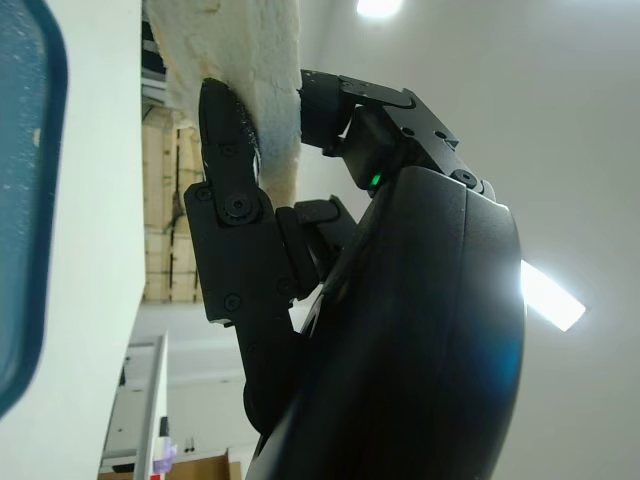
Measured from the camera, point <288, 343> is 7.0 centimeters away.
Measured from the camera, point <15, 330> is 18.0 centimeters away.
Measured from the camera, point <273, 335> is 7.1 centimeters away.
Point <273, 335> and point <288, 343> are 0.4 centimeters apart.
